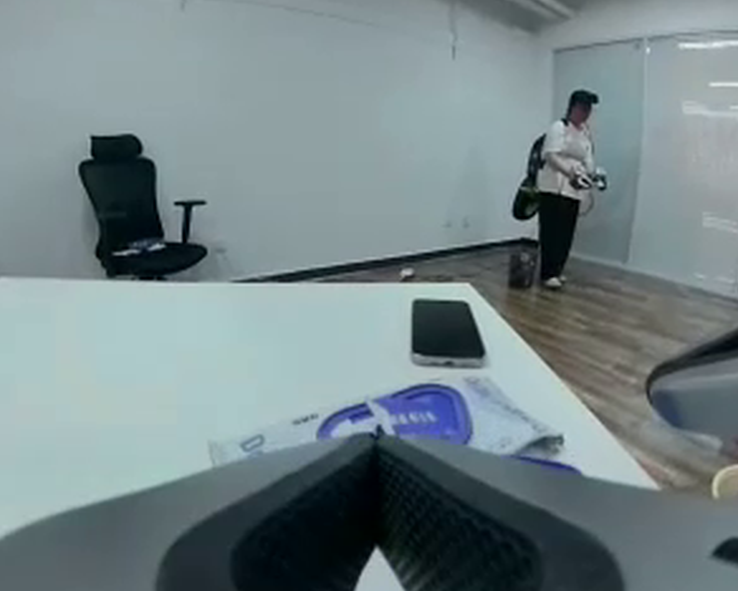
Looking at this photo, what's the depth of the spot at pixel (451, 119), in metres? The depth is 3.348 m.
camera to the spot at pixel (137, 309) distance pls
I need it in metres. It's roughly 0.487 m from the lens.
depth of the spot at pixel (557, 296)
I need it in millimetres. 2788 mm or so.
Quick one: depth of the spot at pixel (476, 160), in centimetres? It's roughly 367.4 cm from the lens.
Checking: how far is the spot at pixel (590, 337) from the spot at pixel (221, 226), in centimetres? Close to 253.4 cm.
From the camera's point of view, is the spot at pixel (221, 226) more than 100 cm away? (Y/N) Y
